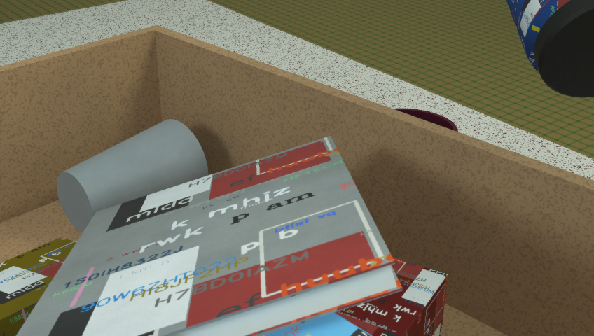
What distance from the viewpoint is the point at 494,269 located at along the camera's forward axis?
0.49m

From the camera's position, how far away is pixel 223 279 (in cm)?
30.1

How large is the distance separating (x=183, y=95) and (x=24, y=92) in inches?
5.00

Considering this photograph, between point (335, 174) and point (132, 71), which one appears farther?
point (132, 71)

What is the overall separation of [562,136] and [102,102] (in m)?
2.05

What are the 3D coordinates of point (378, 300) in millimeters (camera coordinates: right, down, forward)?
(42, 68, 410)

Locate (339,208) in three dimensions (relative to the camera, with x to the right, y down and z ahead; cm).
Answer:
(1.8, 1.7, 34.0)

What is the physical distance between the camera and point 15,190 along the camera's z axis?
61.4cm

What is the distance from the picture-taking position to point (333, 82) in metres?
0.89

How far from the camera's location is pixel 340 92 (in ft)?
1.78

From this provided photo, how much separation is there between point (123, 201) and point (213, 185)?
0.480ft

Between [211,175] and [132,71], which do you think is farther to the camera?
[132,71]

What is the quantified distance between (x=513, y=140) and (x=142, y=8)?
598 millimetres

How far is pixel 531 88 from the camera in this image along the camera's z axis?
9.181 ft

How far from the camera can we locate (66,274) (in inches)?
14.66

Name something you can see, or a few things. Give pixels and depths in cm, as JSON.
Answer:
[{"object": "book", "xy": [223, 255], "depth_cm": 32.8}, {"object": "cup", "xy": [131, 171], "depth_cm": 57.8}]

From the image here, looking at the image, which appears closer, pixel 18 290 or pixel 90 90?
pixel 18 290

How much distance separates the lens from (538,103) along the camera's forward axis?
268.2 cm
